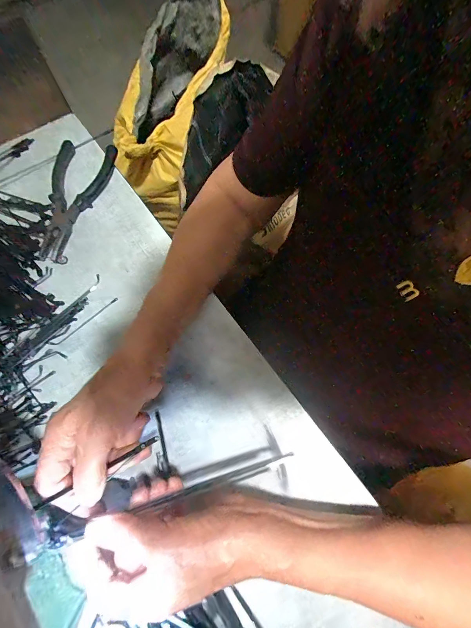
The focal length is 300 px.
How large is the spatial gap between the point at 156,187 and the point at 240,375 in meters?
0.683

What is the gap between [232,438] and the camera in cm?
30.0

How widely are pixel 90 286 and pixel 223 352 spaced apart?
0.180 metres

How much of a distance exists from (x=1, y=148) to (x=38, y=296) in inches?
10.06

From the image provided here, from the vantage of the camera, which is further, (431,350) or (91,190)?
(91,190)

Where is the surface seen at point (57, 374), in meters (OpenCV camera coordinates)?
(-0.192, 0.065, 0.324)

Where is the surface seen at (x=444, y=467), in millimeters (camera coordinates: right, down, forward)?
(186, 136, 267)

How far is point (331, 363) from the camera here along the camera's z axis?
1.047 ft

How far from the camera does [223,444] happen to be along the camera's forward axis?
299 mm

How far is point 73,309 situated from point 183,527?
25.8 cm

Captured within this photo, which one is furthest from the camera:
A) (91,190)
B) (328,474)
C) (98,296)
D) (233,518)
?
(91,190)

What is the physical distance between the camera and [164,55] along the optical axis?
2.593 feet

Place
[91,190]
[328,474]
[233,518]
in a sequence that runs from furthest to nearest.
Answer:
[91,190], [328,474], [233,518]

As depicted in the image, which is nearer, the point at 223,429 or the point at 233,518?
the point at 233,518

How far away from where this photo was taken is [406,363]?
11.73 inches

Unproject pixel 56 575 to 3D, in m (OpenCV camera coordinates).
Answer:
(-0.145, 0.211, 0.243)

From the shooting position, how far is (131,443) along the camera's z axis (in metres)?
0.247

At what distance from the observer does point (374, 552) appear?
0.204 meters

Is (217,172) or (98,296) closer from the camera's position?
(217,172)

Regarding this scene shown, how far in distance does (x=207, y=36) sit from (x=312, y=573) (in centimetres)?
117.6

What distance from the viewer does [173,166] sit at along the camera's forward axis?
2.616 ft

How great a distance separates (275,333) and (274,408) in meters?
0.078

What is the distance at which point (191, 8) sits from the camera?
780mm
